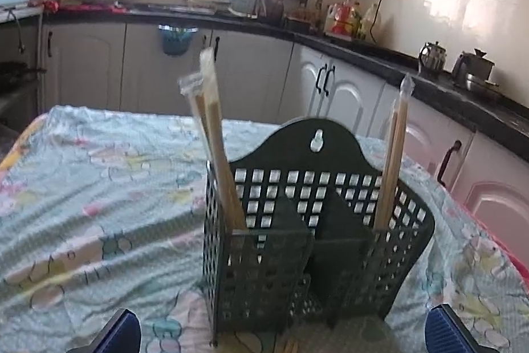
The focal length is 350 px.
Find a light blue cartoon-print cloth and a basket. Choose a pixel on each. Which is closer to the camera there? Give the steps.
Light blue cartoon-print cloth: at (86, 224), depth ≈ 33.8 cm
Basket: at (311, 258), depth ≈ 25.0 cm
Depths: 25.0 < 33.8
Closer to the camera: basket
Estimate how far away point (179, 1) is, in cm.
174.1
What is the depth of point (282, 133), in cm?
26.5
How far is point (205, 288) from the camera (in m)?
0.305
